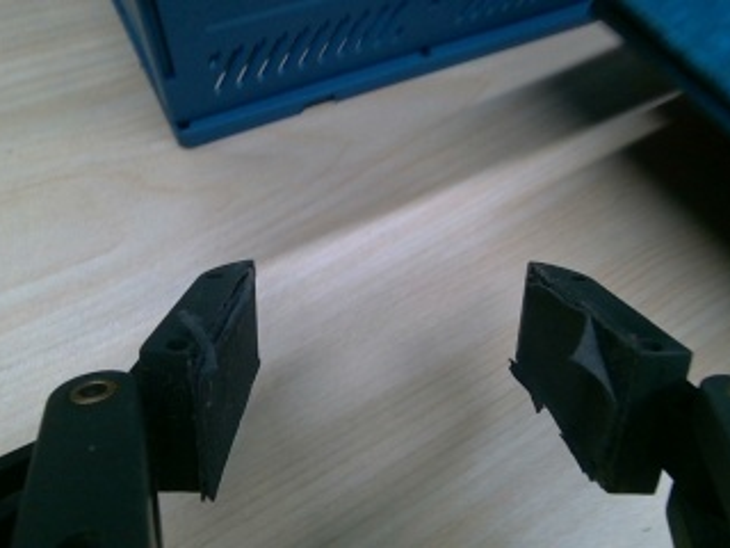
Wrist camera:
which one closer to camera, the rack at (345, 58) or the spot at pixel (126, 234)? the spot at pixel (126, 234)
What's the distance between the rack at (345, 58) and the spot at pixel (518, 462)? 12.1 centimetres
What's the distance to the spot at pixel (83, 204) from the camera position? 12.9 centimetres
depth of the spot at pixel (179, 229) 12.9 centimetres
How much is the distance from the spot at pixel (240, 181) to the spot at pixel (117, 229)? 3.5 centimetres
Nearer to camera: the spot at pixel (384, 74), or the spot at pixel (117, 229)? the spot at pixel (117, 229)
